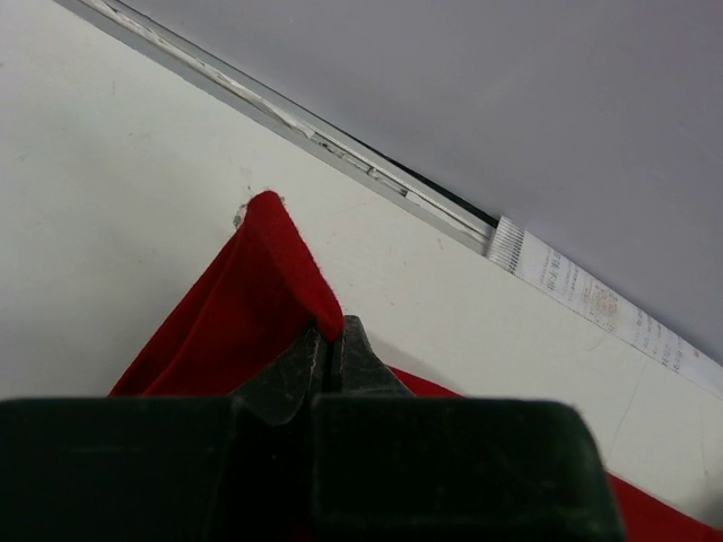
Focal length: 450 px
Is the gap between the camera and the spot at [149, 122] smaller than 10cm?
no

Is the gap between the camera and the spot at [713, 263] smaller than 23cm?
no

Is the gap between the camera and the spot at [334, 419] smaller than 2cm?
no

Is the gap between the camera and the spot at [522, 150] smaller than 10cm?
no

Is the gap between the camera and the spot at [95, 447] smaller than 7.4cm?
yes

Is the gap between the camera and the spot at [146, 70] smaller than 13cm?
no

